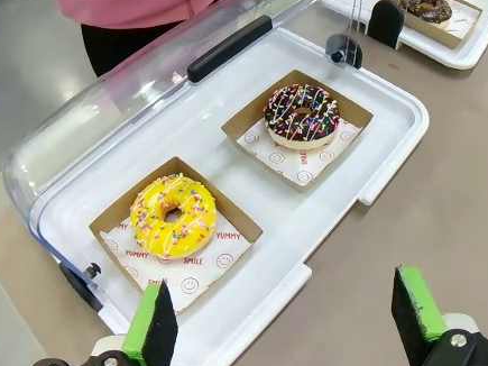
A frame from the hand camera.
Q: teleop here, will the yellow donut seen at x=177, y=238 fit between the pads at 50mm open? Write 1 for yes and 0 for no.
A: 0
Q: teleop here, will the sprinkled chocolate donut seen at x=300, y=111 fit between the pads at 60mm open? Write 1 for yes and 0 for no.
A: 0
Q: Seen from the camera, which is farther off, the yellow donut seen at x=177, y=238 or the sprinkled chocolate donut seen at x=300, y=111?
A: the sprinkled chocolate donut
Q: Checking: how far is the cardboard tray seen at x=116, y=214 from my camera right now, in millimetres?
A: ~432mm
